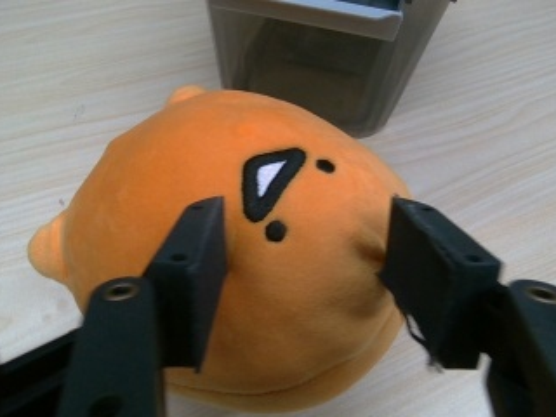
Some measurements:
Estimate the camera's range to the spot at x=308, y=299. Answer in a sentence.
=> The spot at x=308, y=299 lies at roughly 97 millimeters from the camera.
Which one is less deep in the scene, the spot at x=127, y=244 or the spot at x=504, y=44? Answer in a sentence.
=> Comparing the spot at x=127, y=244 and the spot at x=504, y=44, the smaller distance from the camera belongs to the spot at x=127, y=244.
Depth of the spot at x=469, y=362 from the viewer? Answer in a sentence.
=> Measured from the camera, the spot at x=469, y=362 is 79 millimeters away.
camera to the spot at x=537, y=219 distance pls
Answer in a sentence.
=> Along the camera's viewing axis, the spot at x=537, y=219 is 244 millimeters out.
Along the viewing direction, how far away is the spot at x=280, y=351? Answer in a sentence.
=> The spot at x=280, y=351 has a depth from the camera of 97 millimeters.
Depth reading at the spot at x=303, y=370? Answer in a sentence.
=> The image puts the spot at x=303, y=370 at a depth of 99 millimeters.
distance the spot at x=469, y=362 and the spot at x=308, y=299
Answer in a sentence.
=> Going straight from the spot at x=469, y=362 to the spot at x=308, y=299 covers 38 millimeters.
